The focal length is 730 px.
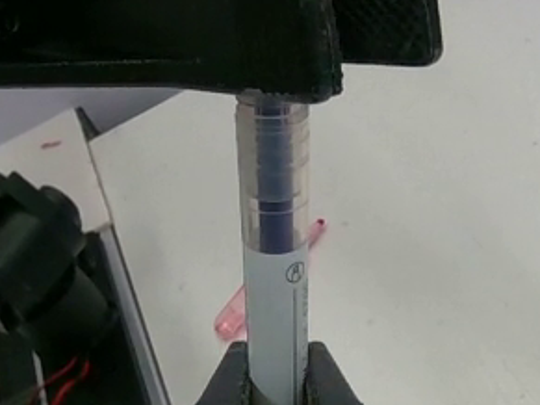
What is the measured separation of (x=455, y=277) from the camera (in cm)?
48.8

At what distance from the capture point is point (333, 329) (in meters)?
0.494

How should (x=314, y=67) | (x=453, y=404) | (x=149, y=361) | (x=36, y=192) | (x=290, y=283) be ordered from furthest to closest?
(x=149, y=361) > (x=36, y=192) > (x=453, y=404) > (x=290, y=283) > (x=314, y=67)

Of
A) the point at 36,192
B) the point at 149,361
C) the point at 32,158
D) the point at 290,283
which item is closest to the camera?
the point at 290,283

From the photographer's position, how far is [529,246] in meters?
0.486

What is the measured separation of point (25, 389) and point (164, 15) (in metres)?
0.502

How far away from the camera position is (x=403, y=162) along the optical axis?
1.896 ft

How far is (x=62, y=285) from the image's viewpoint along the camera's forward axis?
498 millimetres

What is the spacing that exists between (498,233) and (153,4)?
44.2cm

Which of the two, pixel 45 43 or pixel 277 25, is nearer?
pixel 277 25

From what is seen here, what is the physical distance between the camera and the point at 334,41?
8.0 cm

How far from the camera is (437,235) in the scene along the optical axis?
1.700 ft

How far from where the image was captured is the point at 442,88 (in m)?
0.619

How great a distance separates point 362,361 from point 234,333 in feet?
0.322

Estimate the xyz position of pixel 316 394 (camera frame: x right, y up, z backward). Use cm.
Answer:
(0.7, -3.0, -11.4)

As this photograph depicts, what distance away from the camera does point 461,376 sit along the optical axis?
43.9 cm

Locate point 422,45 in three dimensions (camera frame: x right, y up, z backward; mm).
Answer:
(18, 19, -89)

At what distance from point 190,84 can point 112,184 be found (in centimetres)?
60.0

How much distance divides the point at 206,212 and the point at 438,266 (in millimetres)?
208

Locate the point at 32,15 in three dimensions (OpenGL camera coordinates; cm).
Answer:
(-3.9, 3.1, -12.3)

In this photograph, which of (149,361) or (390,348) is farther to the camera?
(149,361)

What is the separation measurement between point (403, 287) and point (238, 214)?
0.163 meters

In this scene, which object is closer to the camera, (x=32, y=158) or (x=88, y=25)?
(x=88, y=25)
